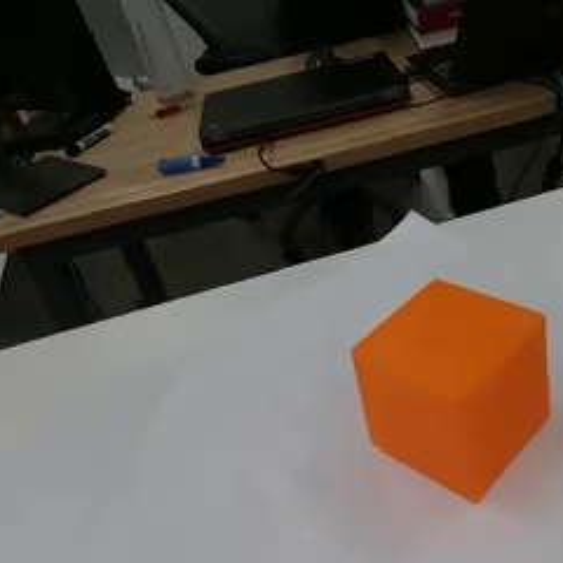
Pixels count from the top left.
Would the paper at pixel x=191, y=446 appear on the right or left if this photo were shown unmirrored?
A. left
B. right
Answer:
A
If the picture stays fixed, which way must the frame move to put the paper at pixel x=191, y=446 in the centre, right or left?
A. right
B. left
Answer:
B
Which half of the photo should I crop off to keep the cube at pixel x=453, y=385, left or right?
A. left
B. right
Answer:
A
